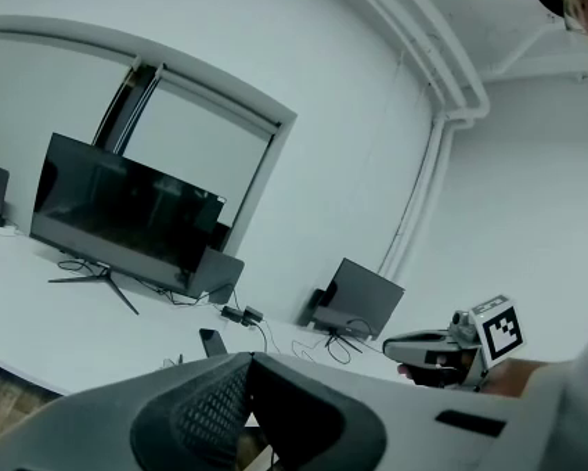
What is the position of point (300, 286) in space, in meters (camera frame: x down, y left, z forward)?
(0.296, -0.045, 1.218)

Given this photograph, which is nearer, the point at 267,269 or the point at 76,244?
the point at 76,244

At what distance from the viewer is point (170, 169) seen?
36.52 inches

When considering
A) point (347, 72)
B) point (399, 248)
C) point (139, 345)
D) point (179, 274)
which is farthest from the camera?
point (399, 248)

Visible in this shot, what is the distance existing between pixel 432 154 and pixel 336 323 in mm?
1545

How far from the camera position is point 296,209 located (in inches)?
43.42

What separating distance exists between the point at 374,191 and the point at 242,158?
2.838 ft

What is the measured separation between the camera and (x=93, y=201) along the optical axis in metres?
0.457

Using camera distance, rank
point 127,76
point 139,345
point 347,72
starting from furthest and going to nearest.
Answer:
point 347,72 → point 127,76 → point 139,345

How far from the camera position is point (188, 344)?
1.792ft

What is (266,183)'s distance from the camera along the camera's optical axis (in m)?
1.003

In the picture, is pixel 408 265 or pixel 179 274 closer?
pixel 179 274

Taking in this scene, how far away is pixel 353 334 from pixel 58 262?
1560mm

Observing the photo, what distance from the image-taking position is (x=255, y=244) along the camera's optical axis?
3.329 ft

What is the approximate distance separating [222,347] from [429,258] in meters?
1.622

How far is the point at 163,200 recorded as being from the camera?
0.559m

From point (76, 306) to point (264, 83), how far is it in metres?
1.185

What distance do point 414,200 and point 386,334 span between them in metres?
1.062

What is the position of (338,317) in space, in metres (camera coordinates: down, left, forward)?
(0.450, -0.256, 1.120)

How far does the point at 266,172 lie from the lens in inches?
41.80

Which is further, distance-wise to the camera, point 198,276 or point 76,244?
point 198,276

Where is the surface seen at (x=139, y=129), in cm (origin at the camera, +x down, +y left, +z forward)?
(-55.8, 74.4, 81.4)

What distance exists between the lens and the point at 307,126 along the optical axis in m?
1.053
